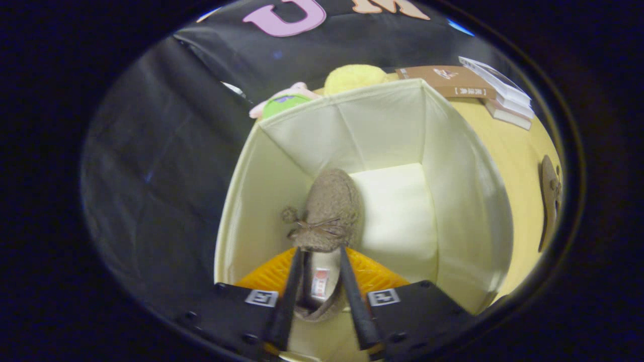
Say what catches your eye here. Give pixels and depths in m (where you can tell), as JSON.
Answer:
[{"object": "brown knit shoe", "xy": [329, 201], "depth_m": 0.179}, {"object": "yellow plush ball", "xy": [352, 76], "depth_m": 0.281}, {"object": "table", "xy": [518, 156]}, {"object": "box floor", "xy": [397, 211], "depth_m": 0.219}, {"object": "cream fabric storage box", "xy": [452, 166], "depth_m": 0.117}]

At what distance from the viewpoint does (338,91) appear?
295 millimetres

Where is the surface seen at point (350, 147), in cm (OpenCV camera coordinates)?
(3.1, -5.9, 20.2)

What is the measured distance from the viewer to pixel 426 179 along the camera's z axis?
0.688 ft

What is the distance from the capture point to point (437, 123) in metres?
0.12

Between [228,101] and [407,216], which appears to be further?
[228,101]

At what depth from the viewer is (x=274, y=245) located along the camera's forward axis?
163 mm

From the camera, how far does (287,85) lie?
1.951 feet

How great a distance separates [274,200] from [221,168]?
461mm

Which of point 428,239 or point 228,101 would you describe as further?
point 228,101

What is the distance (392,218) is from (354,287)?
165mm

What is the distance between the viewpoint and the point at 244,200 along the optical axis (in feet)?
0.47

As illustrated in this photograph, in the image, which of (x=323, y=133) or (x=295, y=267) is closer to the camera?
(x=295, y=267)

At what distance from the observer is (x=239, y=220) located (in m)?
0.13

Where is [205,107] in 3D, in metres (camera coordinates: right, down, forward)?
(-0.488, -0.369, 0.456)

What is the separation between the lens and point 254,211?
0.15m

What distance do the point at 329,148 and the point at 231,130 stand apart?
57.6 centimetres

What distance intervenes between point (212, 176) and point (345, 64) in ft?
2.30
